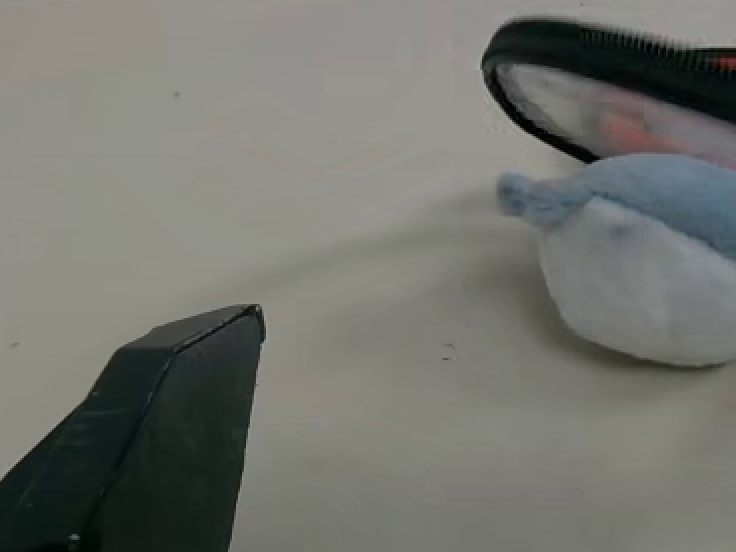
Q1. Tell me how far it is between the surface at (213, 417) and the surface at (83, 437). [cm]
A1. 1.9 cm

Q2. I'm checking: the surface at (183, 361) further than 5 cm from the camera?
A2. Yes

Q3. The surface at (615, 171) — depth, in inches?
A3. 8.5 in

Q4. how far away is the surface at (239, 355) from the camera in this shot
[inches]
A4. 3.9 in

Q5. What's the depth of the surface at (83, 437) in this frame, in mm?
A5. 70 mm

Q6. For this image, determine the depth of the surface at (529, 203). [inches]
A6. 8.7 in

